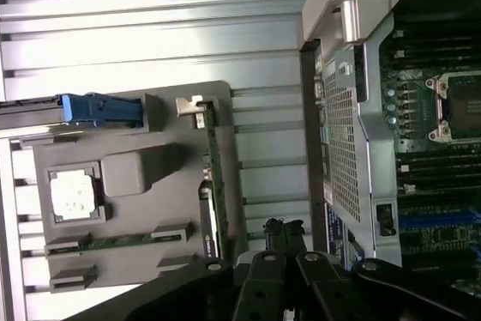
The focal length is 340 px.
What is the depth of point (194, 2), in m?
0.367
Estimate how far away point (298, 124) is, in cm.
37.1
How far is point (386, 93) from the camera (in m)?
0.351
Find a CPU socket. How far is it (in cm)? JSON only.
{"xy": [474, 100], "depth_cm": 35.5}
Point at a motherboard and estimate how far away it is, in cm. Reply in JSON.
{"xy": [460, 80], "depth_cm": 35.5}
